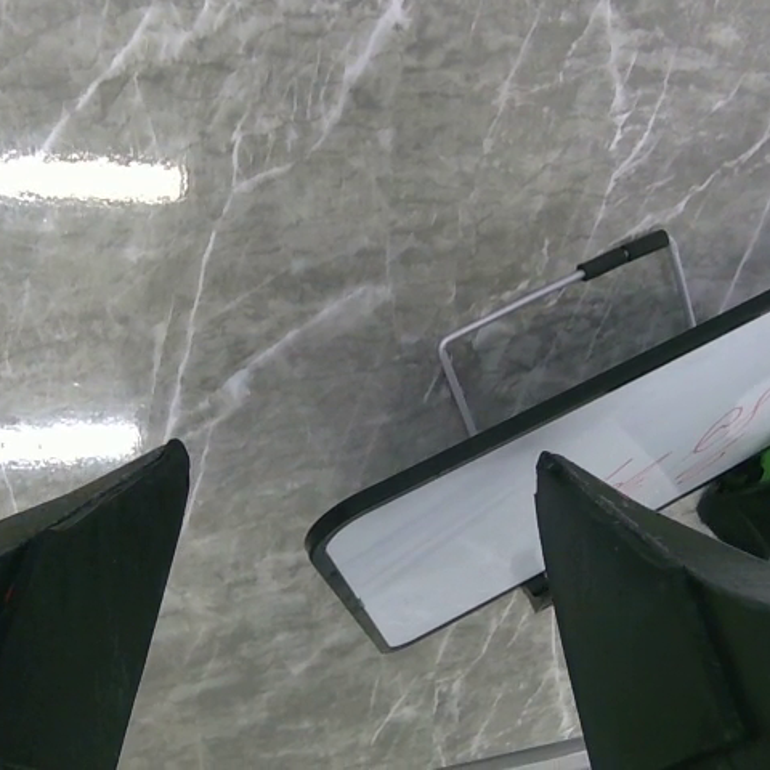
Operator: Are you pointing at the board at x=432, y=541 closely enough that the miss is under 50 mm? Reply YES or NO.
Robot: NO
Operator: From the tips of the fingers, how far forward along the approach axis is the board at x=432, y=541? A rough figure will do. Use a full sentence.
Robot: Along the tool axis, the board at x=432, y=541 sits beyond the tool tip by 2 cm.
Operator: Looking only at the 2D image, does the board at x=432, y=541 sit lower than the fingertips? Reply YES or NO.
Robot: YES.
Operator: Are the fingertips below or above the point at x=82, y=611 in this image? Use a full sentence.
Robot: In the image, the fingertips are above the point at x=82, y=611.
